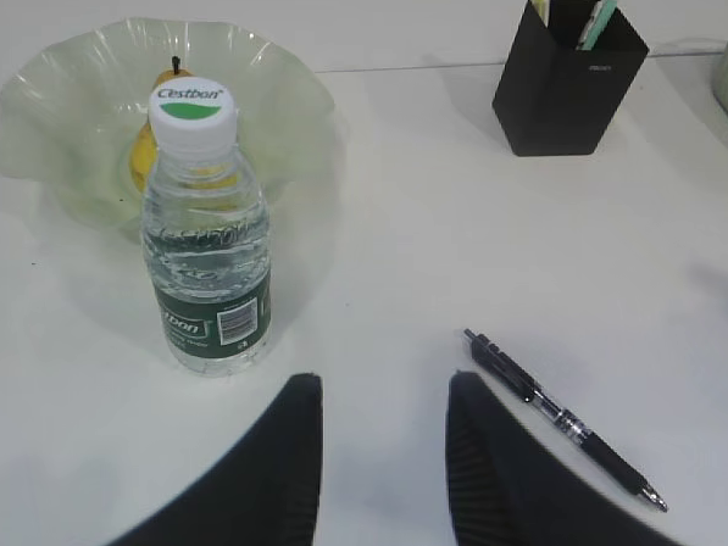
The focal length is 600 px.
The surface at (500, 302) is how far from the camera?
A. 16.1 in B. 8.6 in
A.
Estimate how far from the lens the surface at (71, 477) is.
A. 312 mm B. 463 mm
A.
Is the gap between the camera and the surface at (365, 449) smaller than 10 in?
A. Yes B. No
B.
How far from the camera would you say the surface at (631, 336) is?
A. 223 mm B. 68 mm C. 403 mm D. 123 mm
C.
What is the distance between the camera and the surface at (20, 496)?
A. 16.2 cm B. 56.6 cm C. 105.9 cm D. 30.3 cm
D.
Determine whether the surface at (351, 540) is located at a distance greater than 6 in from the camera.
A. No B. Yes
B.
